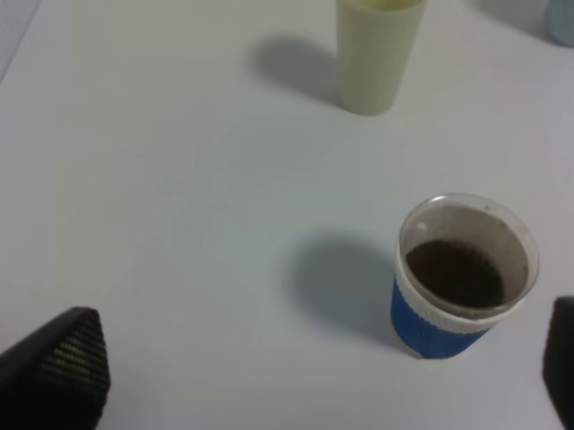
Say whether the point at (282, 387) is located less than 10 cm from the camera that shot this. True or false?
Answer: False.
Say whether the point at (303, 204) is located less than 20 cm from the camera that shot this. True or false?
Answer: False.
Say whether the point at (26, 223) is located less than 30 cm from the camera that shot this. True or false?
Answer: False.
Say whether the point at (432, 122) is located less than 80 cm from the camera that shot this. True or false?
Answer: True.
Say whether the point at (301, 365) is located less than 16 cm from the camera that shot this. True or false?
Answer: False.
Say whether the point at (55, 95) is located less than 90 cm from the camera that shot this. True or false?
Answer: True.
